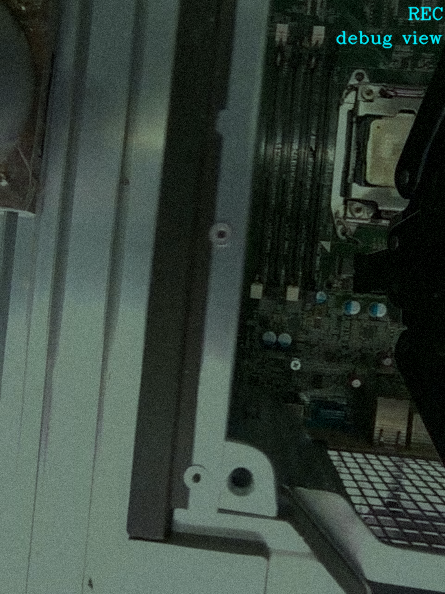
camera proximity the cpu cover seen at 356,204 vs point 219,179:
point 219,179
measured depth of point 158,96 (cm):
25.6
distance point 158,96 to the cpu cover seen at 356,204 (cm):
15.7
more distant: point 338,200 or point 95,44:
point 95,44
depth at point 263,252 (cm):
22.0
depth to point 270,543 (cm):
7.7
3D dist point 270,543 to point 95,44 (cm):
31.1
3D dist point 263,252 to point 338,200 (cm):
5.5
